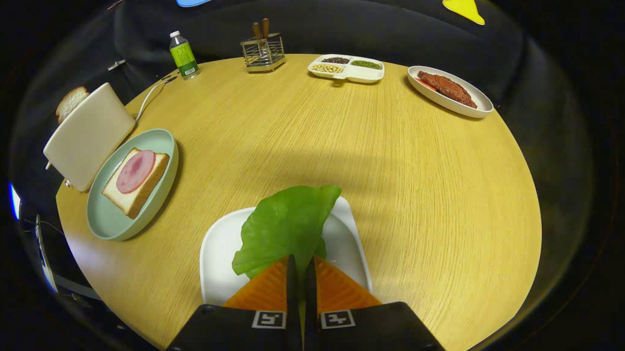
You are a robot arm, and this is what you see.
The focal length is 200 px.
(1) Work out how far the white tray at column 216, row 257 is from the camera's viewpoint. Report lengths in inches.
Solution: roughly 6.0 inches
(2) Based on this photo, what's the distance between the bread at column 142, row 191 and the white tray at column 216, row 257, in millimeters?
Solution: roughly 143 millimeters
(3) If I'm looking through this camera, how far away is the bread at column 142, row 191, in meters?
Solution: roughly 0.180 meters
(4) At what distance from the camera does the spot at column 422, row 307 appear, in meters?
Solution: roughly 0.114 meters
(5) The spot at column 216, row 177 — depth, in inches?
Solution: roughly 8.5 inches
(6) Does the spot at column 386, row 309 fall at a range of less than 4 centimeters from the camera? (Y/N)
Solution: N
